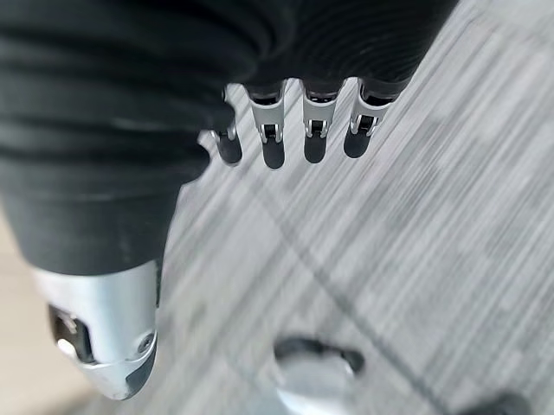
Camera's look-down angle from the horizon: 74 degrees
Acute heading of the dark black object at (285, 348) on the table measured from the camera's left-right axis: 4 degrees
